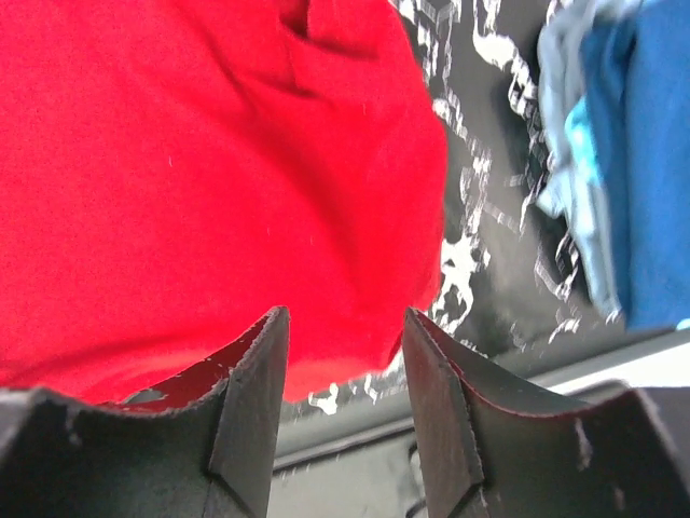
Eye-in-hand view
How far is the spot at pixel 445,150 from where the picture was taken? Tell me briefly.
Somewhere near 11.5 in.
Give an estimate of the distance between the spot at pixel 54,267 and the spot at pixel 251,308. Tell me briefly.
Roughly 5.8 in in a straight line.
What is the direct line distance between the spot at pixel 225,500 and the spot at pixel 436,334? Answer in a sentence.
It comes to 2.6 in.
